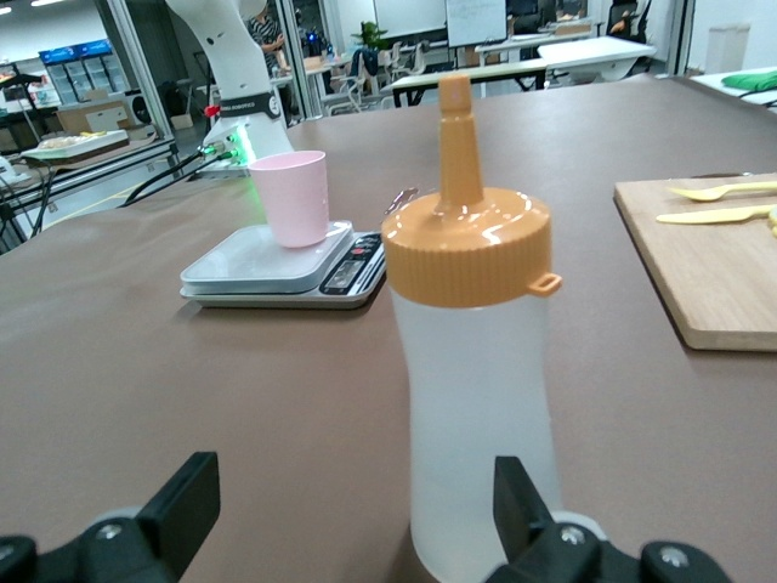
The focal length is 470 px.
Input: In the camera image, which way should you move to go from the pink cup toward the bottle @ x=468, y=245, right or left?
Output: right
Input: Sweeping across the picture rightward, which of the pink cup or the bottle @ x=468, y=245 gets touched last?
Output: the bottle
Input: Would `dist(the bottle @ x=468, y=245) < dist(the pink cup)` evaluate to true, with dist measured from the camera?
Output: yes
